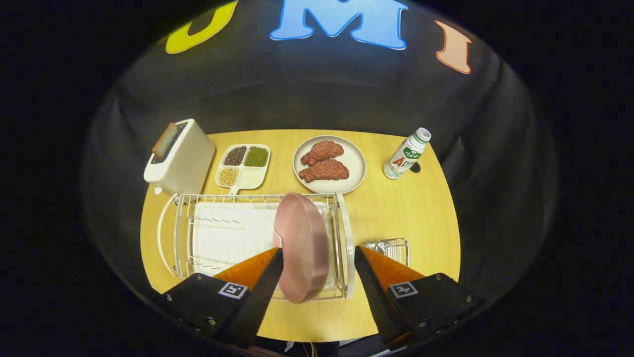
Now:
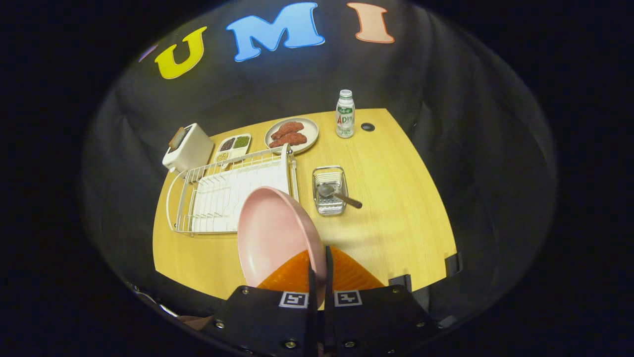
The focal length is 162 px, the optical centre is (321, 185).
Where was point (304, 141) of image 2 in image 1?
[346, 176]
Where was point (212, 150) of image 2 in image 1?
[213, 160]
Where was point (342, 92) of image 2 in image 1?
[420, 131]
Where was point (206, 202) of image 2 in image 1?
[210, 242]
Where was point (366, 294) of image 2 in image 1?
on the gripper
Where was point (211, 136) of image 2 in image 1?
[211, 134]
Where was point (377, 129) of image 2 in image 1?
[422, 171]
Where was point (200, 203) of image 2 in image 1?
[200, 240]
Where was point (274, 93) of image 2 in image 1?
[312, 95]
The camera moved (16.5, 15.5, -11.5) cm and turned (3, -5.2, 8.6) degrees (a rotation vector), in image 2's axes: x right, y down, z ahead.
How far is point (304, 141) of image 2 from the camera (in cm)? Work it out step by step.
Same point in image 1: (346, 176)
Lens distortion: too large to triangulate
Estimated depth ≈ 54.4 cm
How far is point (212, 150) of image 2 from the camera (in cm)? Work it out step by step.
Same point in image 1: (213, 160)
Lens distortion: too large to triangulate
Estimated depth ≈ 60.6 cm
